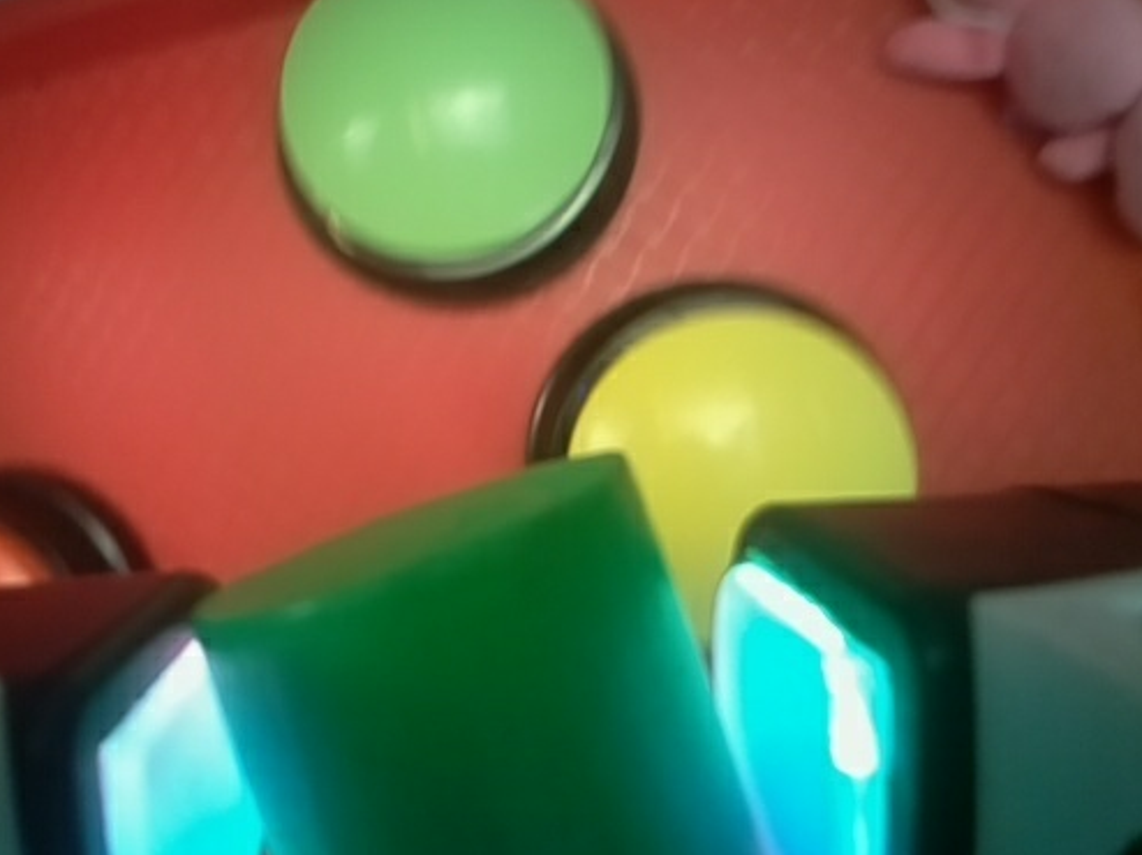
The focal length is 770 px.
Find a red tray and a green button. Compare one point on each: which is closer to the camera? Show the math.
Red tray: at (54, 158), depth ≈ 20.1 cm
Green button: at (449, 77), depth ≈ 15.8 cm
Comparison: 15.8 < 20.1
Closer to the camera: green button
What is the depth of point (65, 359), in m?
0.203
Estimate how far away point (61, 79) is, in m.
0.201
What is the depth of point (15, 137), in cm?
20.2
